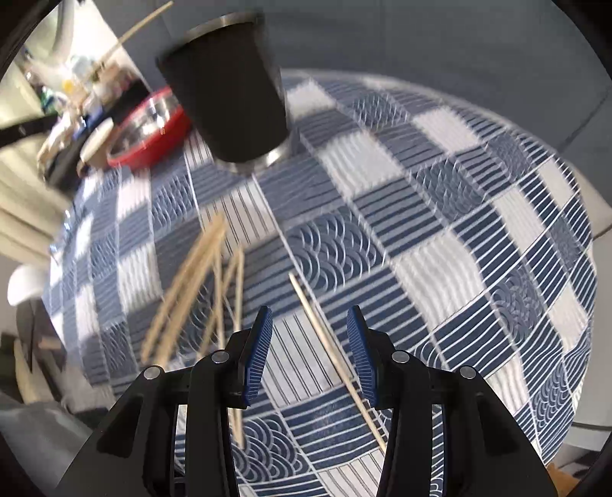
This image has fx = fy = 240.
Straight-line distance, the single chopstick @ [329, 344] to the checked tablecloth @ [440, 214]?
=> Measured in 3D, the distance from the single chopstick @ [329, 344] to the checked tablecloth @ [440, 214] is 0.166 m.
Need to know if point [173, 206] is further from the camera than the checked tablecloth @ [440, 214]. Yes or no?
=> Yes
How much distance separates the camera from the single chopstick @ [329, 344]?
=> The depth of the single chopstick @ [329, 344] is 0.187 m.
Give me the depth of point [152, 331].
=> Relative to the camera, point [152, 331] sits at a depth of 0.213 m.
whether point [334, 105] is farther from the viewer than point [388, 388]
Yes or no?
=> Yes
